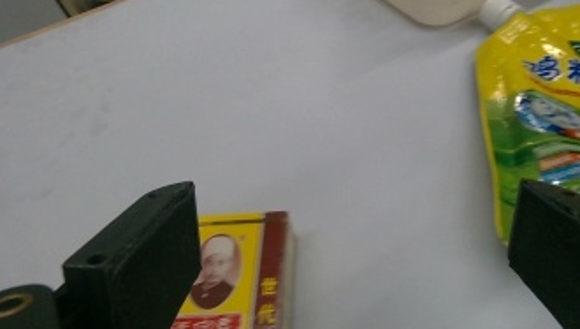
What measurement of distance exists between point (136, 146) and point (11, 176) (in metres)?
0.082

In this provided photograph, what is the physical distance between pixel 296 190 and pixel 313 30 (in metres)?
0.154

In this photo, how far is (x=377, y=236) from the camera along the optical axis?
0.178m

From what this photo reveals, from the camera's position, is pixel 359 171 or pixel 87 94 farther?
pixel 87 94

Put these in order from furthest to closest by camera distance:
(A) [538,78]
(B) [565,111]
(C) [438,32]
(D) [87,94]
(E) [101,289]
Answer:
(D) [87,94] → (C) [438,32] → (A) [538,78] → (B) [565,111] → (E) [101,289]

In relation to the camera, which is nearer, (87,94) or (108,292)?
(108,292)

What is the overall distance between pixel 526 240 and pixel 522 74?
0.157m

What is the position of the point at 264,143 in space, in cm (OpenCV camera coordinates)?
(-1.5, -1.2, 23.2)

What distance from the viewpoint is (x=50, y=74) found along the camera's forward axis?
32.6 centimetres

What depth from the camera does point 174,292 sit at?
0.275ft

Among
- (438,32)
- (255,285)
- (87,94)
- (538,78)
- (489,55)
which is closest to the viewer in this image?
(255,285)

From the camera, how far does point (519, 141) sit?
6.68 inches

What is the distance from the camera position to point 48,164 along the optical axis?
0.836ft

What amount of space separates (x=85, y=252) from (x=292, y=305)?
11.2 cm

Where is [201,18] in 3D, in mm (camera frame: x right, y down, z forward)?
(-78, -129, 345)

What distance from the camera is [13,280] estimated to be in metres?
0.201

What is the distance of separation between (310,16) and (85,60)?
19.3 cm

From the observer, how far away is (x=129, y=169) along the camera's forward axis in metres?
0.238

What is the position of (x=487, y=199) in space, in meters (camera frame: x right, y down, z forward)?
(0.097, 0.017, 0.180)

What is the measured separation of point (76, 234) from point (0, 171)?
0.091 m

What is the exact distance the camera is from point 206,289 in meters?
0.152

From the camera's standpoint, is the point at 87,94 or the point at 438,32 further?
the point at 87,94

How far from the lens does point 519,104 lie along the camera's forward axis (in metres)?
0.185
